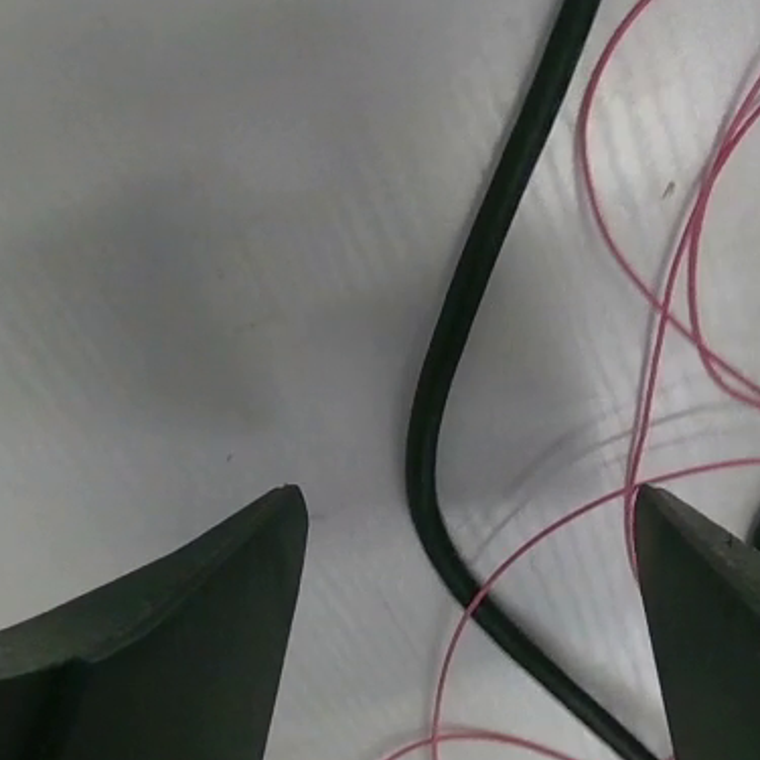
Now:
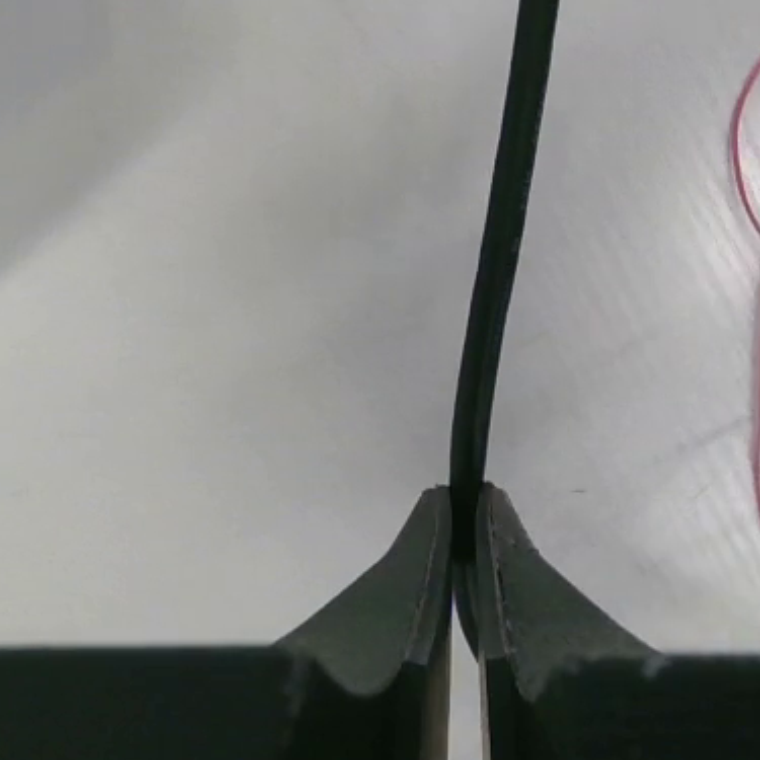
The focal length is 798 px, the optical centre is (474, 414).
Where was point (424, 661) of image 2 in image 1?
on the gripper
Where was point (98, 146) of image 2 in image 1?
out of view
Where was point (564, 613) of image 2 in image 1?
on the gripper
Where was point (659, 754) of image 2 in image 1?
on the gripper
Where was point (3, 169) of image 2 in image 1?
out of view
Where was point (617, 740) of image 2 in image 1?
on the gripper
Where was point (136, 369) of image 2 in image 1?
out of view
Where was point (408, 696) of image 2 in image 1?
on the gripper
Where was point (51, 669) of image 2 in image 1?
on the gripper
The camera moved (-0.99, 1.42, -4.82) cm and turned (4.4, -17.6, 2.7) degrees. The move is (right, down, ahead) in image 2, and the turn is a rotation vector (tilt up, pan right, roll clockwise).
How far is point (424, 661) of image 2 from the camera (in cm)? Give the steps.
Match in image 1: it moves with the camera, so can't triangulate
Depth by eye ~ 7.3 cm
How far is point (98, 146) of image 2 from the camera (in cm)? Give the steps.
Match in image 1: out of view, so can't triangulate
Depth by eye ~ 22.1 cm
